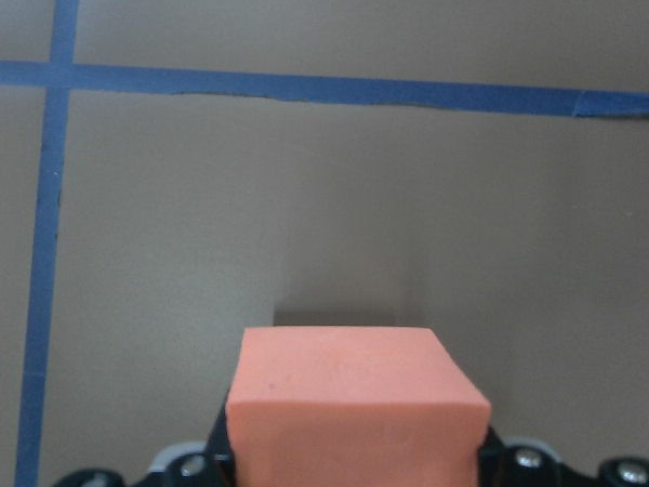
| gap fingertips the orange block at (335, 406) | 48 millimeters |
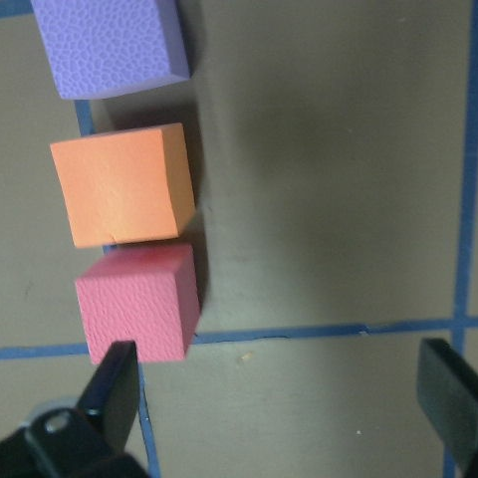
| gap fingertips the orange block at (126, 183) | 136 millimeters |
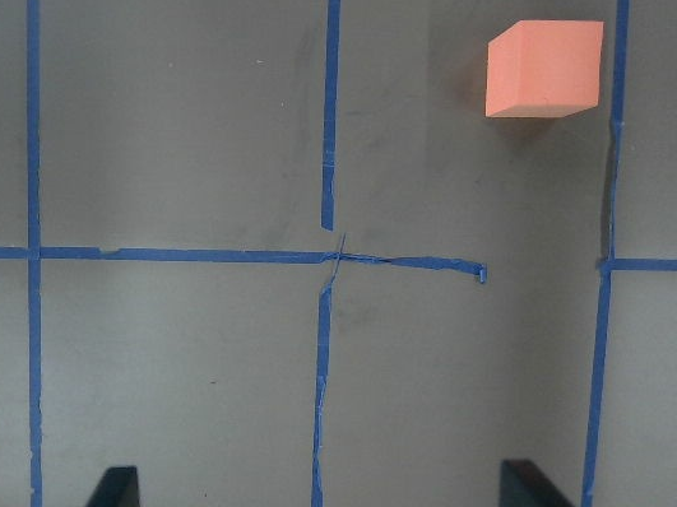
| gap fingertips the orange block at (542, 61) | 381 millimeters |
